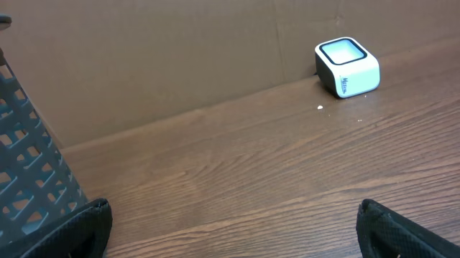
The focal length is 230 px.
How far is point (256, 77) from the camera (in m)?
0.606
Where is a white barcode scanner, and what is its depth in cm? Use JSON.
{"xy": [347, 64], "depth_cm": 45.2}
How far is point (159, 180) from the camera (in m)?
0.405
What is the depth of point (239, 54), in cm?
57.6
